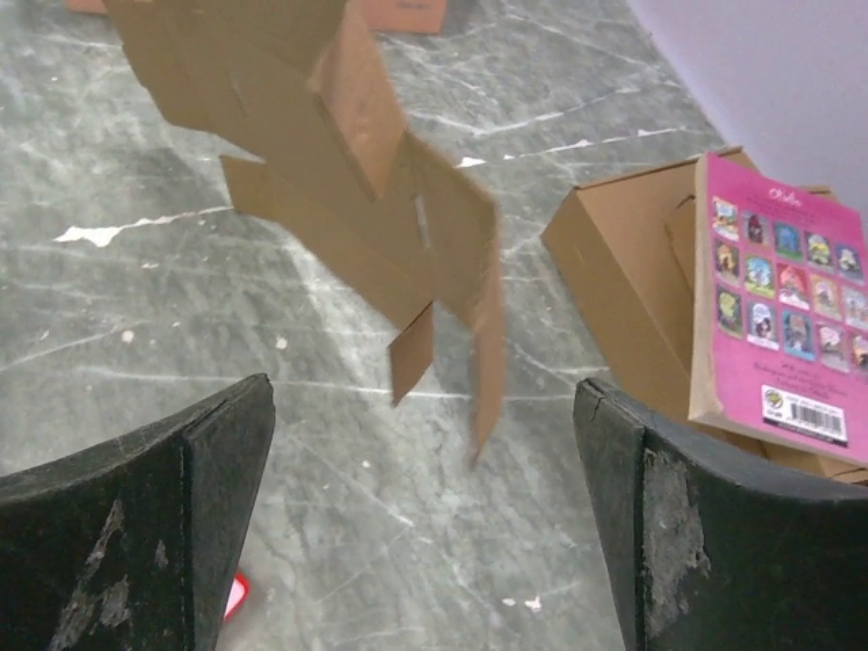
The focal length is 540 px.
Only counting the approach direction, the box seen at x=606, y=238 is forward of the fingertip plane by 20.3 cm.
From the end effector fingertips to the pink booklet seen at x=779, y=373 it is 25.3 cm.
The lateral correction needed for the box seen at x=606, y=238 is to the right.
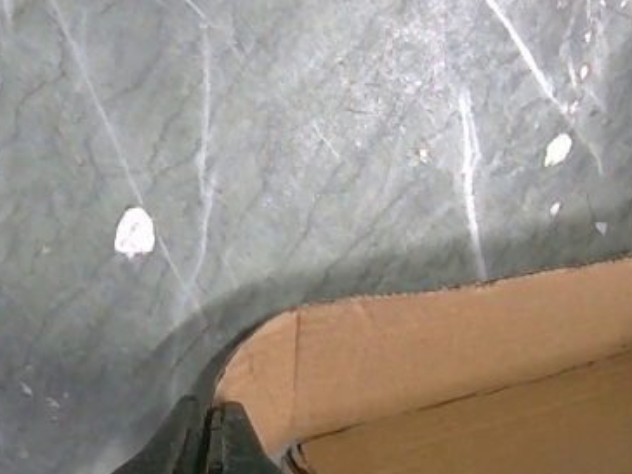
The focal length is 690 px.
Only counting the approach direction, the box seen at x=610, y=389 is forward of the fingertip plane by 2.2 cm.
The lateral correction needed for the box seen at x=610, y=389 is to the right.
